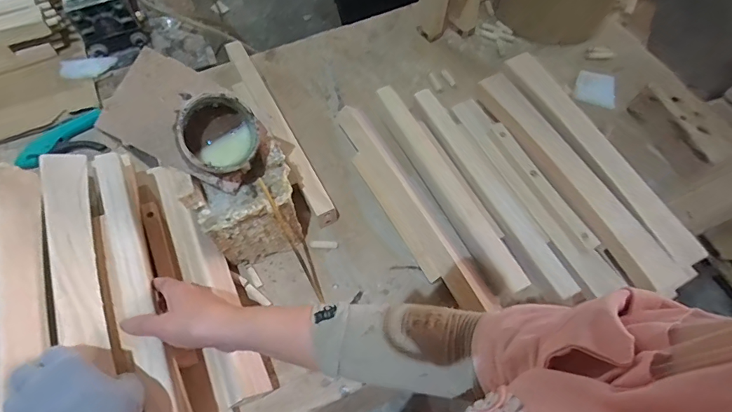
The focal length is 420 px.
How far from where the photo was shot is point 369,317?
1.215ft

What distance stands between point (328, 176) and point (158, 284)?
0.997 feet

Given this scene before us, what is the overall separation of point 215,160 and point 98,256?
6.49 inches

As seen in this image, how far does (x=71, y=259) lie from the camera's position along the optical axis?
0.446 metres

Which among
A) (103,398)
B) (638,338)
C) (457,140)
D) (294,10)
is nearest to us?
(638,338)

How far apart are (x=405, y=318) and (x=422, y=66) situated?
1.800 feet

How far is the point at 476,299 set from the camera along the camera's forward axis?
52.2cm

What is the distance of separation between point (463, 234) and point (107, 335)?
443mm

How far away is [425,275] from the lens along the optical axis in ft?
1.894

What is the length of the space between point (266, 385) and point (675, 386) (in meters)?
0.401

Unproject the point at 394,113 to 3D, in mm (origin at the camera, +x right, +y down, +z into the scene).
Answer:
(45, -148, 668)

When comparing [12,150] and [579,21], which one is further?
[579,21]

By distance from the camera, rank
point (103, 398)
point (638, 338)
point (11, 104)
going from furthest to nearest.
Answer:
1. point (11, 104)
2. point (103, 398)
3. point (638, 338)

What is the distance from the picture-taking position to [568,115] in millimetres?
607

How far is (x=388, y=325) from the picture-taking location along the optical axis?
36.3cm

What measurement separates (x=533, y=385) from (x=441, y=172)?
1.286 feet

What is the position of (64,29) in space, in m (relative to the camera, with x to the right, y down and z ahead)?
(-0.580, -0.339, 0.807)

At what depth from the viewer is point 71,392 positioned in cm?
32.8

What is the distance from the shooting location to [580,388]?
223 millimetres

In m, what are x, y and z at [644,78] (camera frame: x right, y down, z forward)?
(0.468, -0.215, 0.705)

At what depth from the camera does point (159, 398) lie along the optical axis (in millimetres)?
398

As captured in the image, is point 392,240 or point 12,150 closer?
point 392,240

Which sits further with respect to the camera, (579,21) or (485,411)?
(579,21)
